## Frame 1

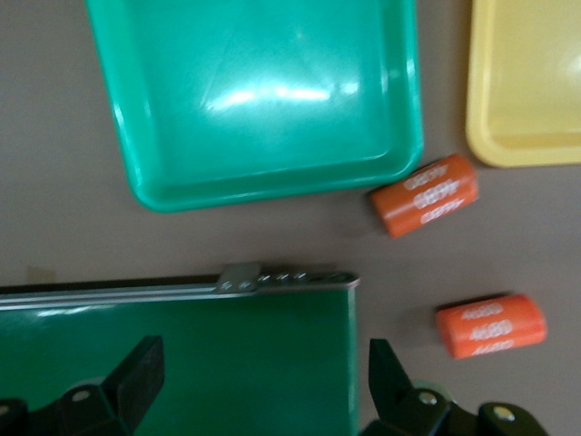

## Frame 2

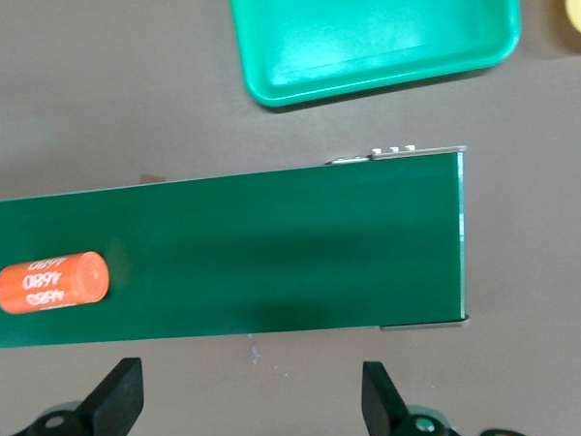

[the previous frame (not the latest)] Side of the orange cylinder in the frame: right.
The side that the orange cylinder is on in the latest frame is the left.
